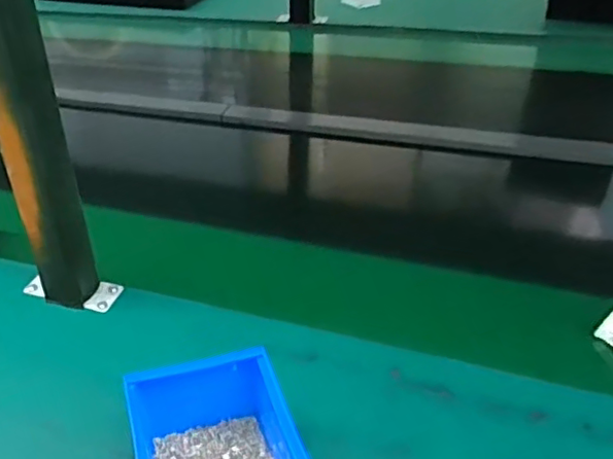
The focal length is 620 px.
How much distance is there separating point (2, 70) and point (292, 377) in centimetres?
33.9

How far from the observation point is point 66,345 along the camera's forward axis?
558 millimetres

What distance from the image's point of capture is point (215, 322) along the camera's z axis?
581 mm

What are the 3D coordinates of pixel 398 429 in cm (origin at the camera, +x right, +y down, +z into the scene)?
(6.7, 15.5, 49.1)

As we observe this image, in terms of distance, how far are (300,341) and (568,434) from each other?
21.4cm

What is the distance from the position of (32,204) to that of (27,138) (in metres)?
0.07

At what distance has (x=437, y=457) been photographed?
47.7cm

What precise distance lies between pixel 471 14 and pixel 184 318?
108.5 centimetres

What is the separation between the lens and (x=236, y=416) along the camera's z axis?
0.48 m

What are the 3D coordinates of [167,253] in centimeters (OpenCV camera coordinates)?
(-17.4, 3.0, 74.5)

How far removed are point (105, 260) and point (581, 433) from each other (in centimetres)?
51.5

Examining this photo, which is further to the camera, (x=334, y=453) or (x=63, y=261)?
(x=63, y=261)

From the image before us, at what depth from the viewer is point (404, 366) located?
54.4cm

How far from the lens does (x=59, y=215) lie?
539 mm

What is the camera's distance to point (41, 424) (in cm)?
49.1

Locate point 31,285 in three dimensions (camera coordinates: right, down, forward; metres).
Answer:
(-0.286, 0.058, 0.603)

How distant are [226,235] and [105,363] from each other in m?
0.25

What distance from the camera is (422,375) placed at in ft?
1.75

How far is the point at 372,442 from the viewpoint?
0.48m

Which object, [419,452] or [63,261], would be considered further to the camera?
[63,261]
